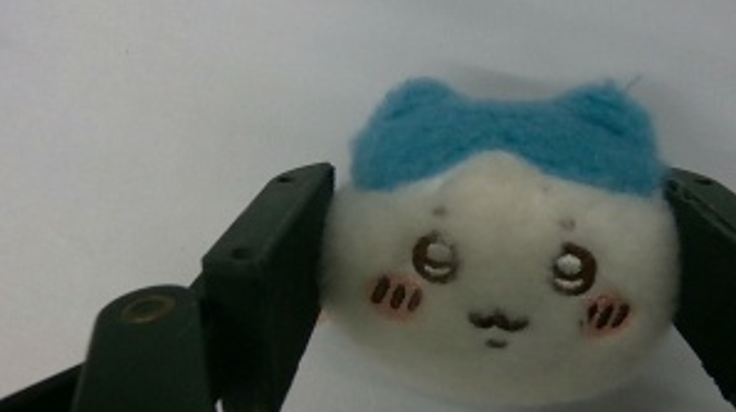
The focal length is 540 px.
If the blue tuft were knocked straight sideways toward the farther of the photo's left and right edges, which edge would it head for, right or left?
Left
If detections are sorted by top-left-origin y in descending order, which comes first, the blue tuft or the plush toy?
The plush toy
If someone blew on the plush toy from the side facing the middle of the photo, which way would it drift in the image, left or right?
Right
